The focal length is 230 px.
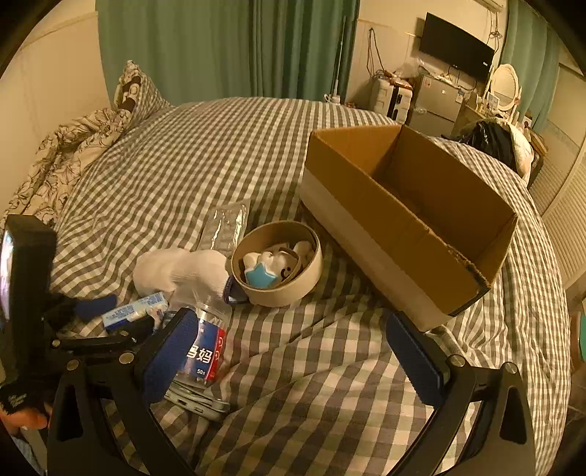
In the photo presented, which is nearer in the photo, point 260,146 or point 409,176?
point 409,176

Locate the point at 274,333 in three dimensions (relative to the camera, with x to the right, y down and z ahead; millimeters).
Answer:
(-17, 80, 196)

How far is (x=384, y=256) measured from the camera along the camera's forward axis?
0.183 metres

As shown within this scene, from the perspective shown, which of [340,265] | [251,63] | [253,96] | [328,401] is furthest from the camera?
[253,96]

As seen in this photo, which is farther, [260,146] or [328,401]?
[260,146]

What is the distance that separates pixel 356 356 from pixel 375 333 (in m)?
0.028

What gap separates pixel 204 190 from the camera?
322 millimetres

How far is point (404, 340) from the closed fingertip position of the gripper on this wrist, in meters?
0.066

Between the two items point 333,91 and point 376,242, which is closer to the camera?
point 376,242

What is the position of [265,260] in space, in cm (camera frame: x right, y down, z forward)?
(-2.5, 1.4, 20.8)

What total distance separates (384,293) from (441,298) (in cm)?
6.2

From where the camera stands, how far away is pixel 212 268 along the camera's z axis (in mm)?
197

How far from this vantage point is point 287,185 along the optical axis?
32.8cm

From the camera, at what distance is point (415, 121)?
139.9 centimetres

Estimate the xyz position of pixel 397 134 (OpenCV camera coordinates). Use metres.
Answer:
(0.157, -0.167, 0.284)

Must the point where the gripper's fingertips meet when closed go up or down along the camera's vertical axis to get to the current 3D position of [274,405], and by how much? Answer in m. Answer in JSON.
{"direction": "down", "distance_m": 0.069}

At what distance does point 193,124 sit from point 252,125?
152mm

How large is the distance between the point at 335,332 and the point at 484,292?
119 millimetres

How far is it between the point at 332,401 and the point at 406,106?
1.853 m

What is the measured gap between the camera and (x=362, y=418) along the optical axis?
101 millimetres

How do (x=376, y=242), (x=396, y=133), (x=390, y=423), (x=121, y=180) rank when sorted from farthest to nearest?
(x=121, y=180)
(x=396, y=133)
(x=376, y=242)
(x=390, y=423)

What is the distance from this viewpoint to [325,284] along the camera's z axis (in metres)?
0.230

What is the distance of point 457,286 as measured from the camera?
130 millimetres

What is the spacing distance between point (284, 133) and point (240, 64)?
1.725m

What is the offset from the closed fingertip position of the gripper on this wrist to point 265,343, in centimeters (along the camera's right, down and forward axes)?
(-2.6, 5.3, 6.3)

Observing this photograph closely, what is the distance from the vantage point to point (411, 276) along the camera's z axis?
0.541ft

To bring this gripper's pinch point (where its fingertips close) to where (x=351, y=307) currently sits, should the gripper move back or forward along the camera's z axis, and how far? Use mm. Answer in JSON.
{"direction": "forward", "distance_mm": 72}
